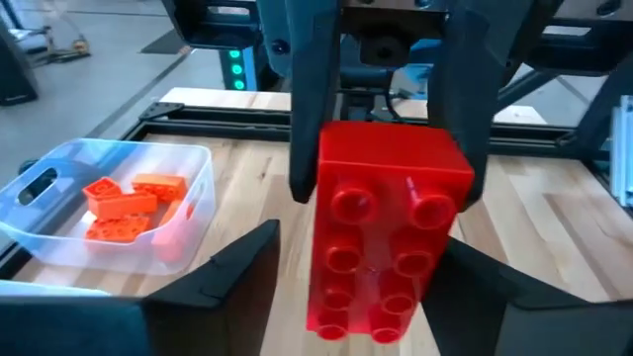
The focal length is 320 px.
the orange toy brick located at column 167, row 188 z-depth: 39.9cm
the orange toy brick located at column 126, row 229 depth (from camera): 36.3cm
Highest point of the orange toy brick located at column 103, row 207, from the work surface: 4.0cm
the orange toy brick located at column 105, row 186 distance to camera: 40.3cm
